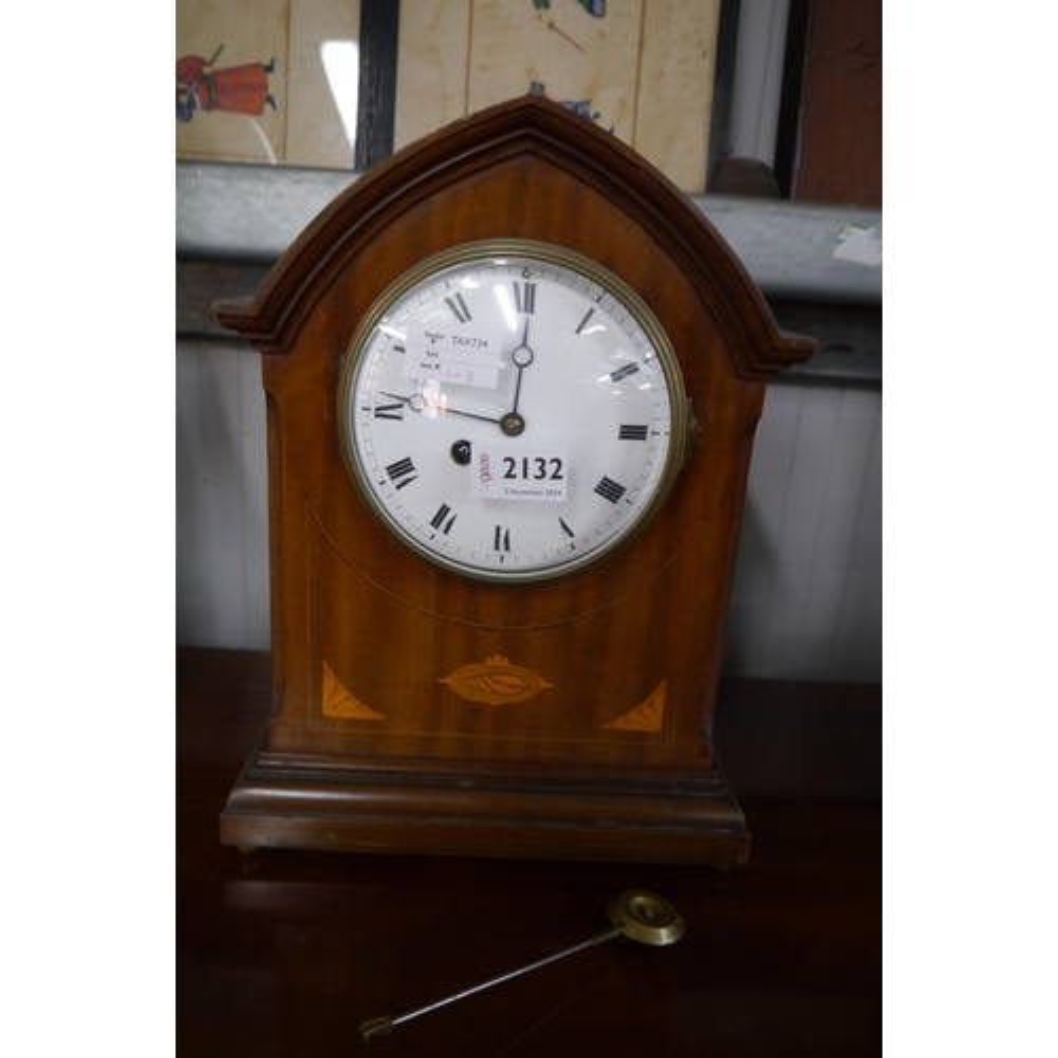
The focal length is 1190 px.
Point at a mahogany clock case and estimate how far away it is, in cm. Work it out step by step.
Location: (481, 654)
Opposite edges: (481, 851), (532, 96)
Apparent span = sqrt((532 - 481)^2 + (851 - 96)^2) = 757 px
Physical span ≈ 32.5 cm
Depth = focal length * physical span / apparent span = 1190 * 32.5 / 757 = 51.1 cm
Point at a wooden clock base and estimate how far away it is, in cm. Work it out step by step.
Location: (483, 811)
Opposite edges: (229, 798), (745, 828)
Apparent span = sqrt((745 - 229)^2 + (828 - 798)^2) = 517 px
Physical span ≈ 22.4 cm
Depth = focal length * physical span / apparent span = 1190 * 22.4 / 517 = 51.6 cm
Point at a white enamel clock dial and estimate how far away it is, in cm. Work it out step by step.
Location: (513, 411)
Opposite edges: (356, 335), (669, 487)
Apparent span = sqrt((669 - 356)^2 + (487 - 335)^2) = 348 px
Physical span ≈ 14.2 cm
Depth = focal length * physical span / apparent span = 1190 * 14.2 / 348 = 48.6 cm
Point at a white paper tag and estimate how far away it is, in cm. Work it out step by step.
Location: (453, 354)
Opposite edges: (407, 350), (498, 360)
Apparent span = sqrt((498 - 407)^2 + (360 - 350)^2) = 92 px
Physical span ≈ 3.7 cm
Depth = focal length * physical span / apparent span = 1190 * 3.7 / 92 = 47.9 cm
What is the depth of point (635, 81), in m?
0.649
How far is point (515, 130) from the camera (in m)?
0.467
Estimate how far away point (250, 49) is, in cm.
64.5
